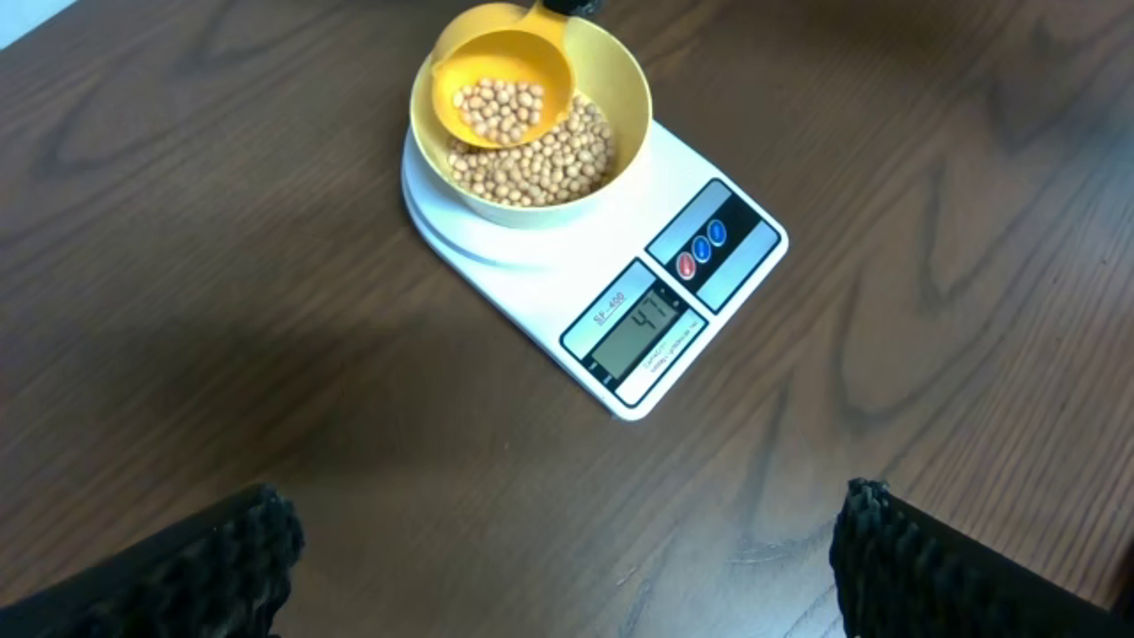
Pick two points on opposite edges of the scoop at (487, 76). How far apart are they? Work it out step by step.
Physical size ~ 7.0 cm
Edges: (433, 80), (571, 70)
Size in pixels = sqrt((571 - 433)**2 + (80 - 70)**2) = 138 px
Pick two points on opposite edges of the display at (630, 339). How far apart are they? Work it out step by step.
Physical size ~ 4.9 cm
Edges: (605, 367), (663, 303)
Size in pixels = sqrt((663 - 605)**2 + (367 - 303)**2) = 86 px
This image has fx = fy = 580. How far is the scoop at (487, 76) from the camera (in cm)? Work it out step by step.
Depth = focal length * physical size / size in pixels = 580 * 7.0 / 138 = 29.4 cm
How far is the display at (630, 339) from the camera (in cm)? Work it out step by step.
Depth = focal length * physical size / size in pixels = 580 * 4.9 / 86 = 33.0 cm
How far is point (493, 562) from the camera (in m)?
0.290
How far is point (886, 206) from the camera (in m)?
0.368
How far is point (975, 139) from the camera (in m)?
0.389
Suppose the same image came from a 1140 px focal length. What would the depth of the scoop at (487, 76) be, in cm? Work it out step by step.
Depth = focal length * physical size / size in pixels = 1140 * 7.0 / 138 = 57.8 cm
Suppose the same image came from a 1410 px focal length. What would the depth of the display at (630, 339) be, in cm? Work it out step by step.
Depth = focal length * physical size / size in pixels = 1410 * 4.9 / 86 = 80.3 cm
